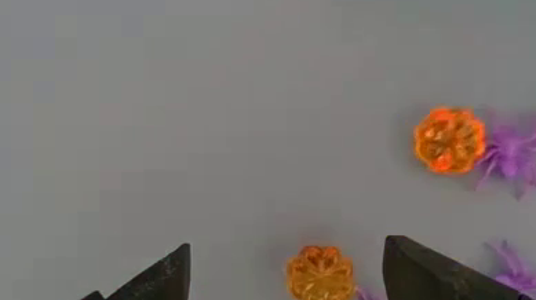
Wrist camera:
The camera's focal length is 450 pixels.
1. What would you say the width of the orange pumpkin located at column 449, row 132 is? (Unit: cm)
around 2.4 centimetres
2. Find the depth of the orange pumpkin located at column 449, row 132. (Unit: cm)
around 15.2 centimetres
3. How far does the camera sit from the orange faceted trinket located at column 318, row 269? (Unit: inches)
around 5.9 inches
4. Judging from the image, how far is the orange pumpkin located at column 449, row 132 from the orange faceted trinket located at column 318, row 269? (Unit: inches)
around 2.5 inches
